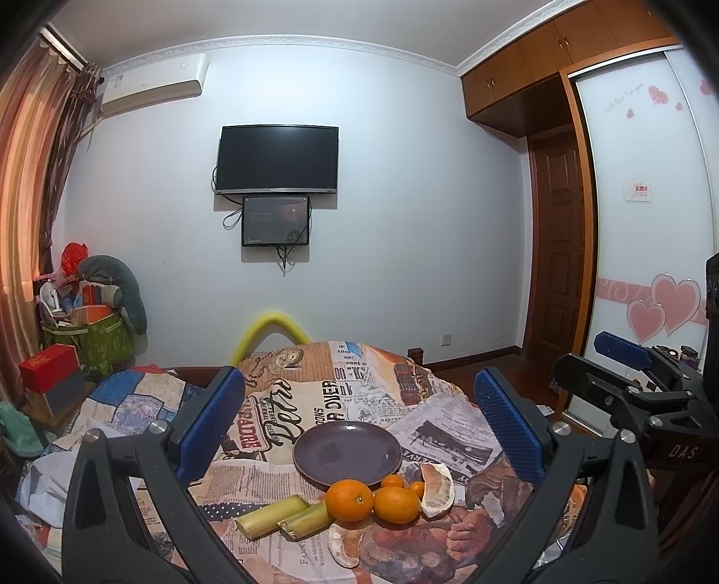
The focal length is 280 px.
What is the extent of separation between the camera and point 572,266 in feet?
5.476

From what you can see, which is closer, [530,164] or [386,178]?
[386,178]

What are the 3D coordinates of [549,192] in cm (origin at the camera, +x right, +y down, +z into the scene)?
(158.3, -81.9, 182.0)

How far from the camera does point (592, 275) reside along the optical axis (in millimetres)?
1011

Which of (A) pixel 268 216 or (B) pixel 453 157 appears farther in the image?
(B) pixel 453 157

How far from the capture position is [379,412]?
604 millimetres

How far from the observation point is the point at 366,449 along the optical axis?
464mm

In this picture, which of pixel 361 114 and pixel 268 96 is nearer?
pixel 268 96

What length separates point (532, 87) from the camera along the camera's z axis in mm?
1127

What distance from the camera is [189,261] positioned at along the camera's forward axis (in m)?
1.448

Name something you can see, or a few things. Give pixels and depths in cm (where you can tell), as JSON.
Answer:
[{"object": "cloth-covered table", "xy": [315, 387], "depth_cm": 71.9}, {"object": "peeled pomelo segment", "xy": [436, 490], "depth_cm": 32.0}, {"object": "yellow foam tube", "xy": [269, 319], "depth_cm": 160.6}, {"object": "wooden door", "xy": [557, 243], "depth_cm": 180.0}, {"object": "orange segment", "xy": [344, 545]}, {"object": "patchwork quilt", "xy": [135, 400], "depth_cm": 70.0}]

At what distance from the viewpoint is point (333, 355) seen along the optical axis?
34.71 inches

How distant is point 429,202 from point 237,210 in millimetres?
1278

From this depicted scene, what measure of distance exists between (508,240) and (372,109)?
1524mm

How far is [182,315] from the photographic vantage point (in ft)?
4.831

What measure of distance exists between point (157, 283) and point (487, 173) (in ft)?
8.376

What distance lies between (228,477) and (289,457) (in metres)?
0.121

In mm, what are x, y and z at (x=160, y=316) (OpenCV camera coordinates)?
(-1278, 172, 1426)
